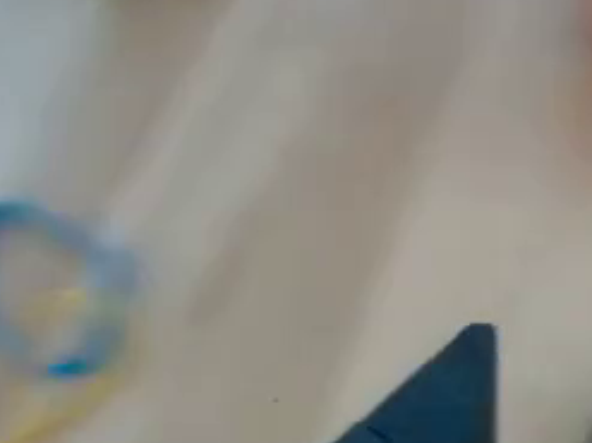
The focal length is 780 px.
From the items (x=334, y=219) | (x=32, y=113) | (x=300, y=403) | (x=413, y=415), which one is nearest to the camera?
(x=413, y=415)

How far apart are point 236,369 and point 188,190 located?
0.066 metres

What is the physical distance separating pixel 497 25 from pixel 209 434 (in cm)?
16.1

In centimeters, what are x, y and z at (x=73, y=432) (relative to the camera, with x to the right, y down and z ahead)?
(-6.1, 6.0, 23.8)

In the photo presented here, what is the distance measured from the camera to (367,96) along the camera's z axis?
10.37 inches

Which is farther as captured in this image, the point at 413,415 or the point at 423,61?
the point at 423,61

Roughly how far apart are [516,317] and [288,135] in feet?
0.327

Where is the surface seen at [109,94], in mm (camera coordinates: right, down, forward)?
(-63, -45, 297)

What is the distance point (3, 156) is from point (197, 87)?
2.76 inches

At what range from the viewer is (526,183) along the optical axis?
23.0cm

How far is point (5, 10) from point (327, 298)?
0.611 ft

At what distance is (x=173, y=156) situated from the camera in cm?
27.5

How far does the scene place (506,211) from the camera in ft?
0.746

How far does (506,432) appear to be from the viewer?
198 millimetres

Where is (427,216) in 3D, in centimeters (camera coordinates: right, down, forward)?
(4.1, -0.1, 23.5)

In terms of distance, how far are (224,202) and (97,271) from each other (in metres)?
0.044

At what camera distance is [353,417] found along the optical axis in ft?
0.700

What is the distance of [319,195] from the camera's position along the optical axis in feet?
0.821

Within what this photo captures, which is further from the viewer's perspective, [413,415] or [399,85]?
[399,85]

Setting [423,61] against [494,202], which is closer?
[494,202]

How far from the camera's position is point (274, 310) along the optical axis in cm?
23.6

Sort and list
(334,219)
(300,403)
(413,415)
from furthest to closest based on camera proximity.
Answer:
(334,219) → (300,403) → (413,415)

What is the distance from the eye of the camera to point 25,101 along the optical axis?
306 millimetres
